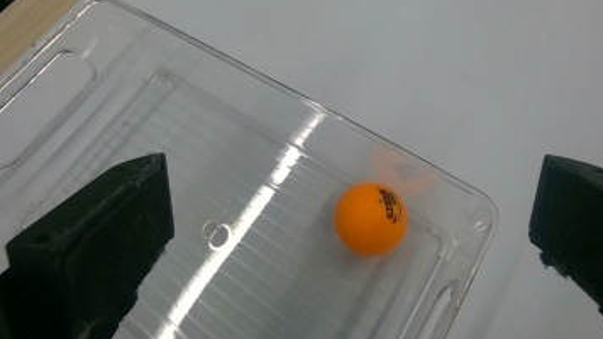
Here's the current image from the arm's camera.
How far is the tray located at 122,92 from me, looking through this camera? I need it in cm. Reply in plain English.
In camera coordinates, the tray located at 122,92 has a depth of 29.1 cm.
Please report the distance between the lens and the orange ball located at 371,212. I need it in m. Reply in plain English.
The orange ball located at 371,212 has a depth from the camera of 0.189 m.
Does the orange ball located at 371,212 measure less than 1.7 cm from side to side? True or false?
False.
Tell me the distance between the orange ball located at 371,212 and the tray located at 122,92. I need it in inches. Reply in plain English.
Going straight from the orange ball located at 371,212 to the tray located at 122,92 covers 8.8 in.
